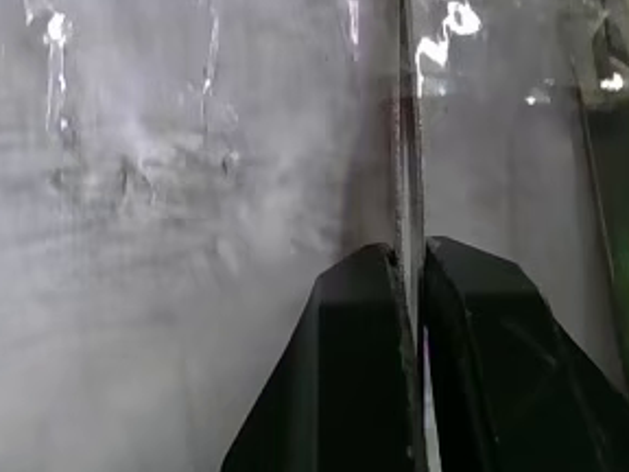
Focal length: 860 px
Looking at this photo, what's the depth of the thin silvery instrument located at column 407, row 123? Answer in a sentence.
The camera sees the thin silvery instrument located at column 407, row 123 at a depth of 4 inches.
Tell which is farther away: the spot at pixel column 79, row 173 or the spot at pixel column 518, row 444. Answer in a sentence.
Checking the spot at pixel column 79, row 173 against the spot at pixel column 518, row 444, the farther from the camera turns out to be the spot at pixel column 79, row 173.
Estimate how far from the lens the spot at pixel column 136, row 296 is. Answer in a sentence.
The range from the camera to the spot at pixel column 136, row 296 is 4 inches.
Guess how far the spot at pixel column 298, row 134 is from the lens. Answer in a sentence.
The photo places the spot at pixel column 298, row 134 at a depth of 4 inches.
